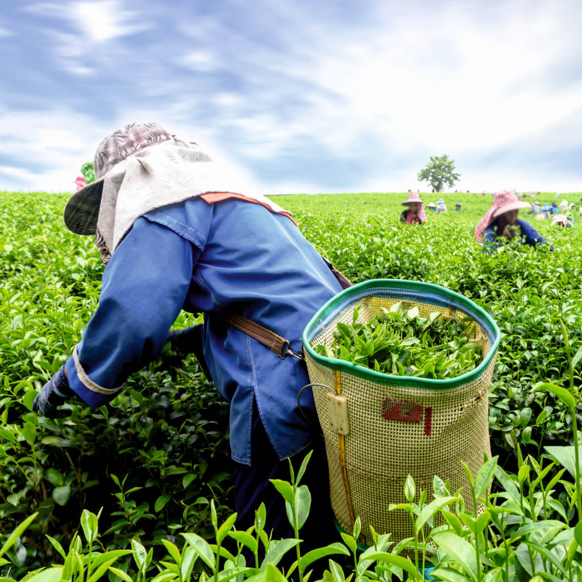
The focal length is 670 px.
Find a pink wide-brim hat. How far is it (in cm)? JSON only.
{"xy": [499, 210], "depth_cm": 377.9}
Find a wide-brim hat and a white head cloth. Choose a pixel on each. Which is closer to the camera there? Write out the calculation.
Wide-brim hat: pixel (102, 165), depth: about 162.5 cm
White head cloth: pixel (158, 186), depth: about 141.6 cm
Comparison: 141.6 < 162.5
Closer: white head cloth
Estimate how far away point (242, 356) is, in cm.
142.0
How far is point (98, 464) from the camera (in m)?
1.584
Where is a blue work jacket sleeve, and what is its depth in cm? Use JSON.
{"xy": [131, 310], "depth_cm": 131.0}
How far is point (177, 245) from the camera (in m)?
1.375
